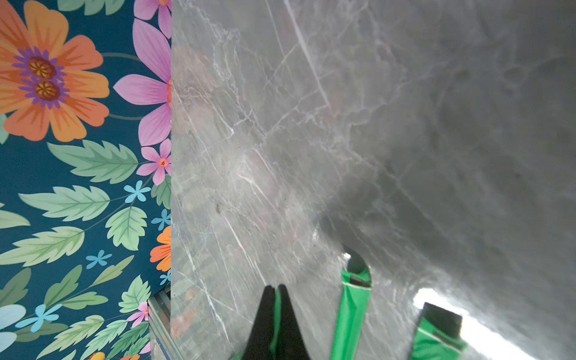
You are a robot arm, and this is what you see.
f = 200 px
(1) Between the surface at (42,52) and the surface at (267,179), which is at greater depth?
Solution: surface at (42,52)
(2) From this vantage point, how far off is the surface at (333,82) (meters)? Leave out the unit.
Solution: 0.089
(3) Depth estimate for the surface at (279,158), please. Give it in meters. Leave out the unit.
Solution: 0.116
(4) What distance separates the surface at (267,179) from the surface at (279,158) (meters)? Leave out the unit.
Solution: 0.016
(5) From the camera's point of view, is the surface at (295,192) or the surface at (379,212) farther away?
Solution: surface at (295,192)
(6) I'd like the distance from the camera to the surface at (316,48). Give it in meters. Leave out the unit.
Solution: 0.090
